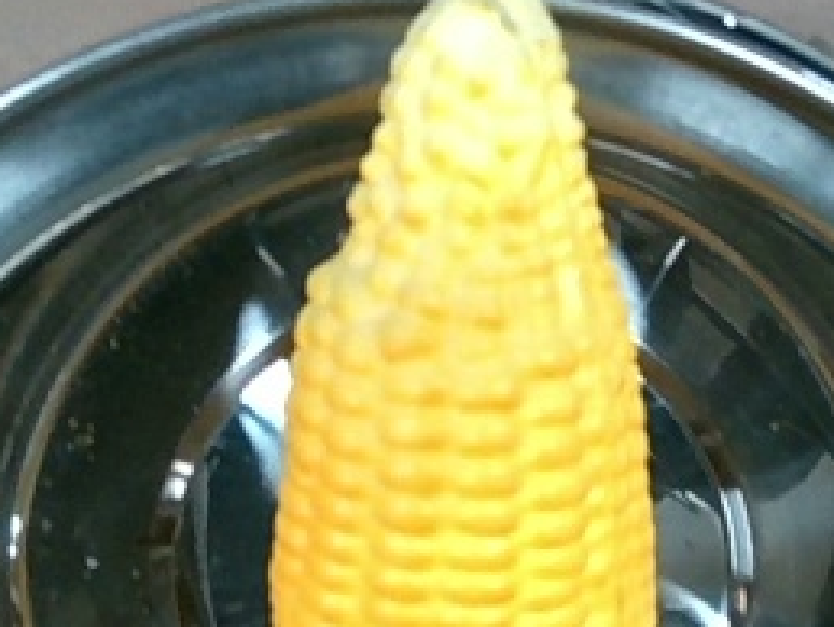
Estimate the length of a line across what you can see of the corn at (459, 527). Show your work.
Physical size ~ 4.3 cm
Edges: (278, 525), (650, 530)
Apparent size = sqrt((650 - 278)**2 + (530 - 525)**2) = 372 px
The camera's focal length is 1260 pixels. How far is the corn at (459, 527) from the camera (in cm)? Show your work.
Depth = focal length * physical size / apparent size = 1260 * 4.3 / 372 = 14.6 cm
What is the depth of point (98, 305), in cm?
23.2
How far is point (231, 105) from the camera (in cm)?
17.1
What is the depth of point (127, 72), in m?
0.16
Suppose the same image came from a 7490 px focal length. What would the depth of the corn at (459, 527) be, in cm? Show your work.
Depth = focal length * physical size / apparent size = 7490 * 4.3 / 372 = 86.6 cm
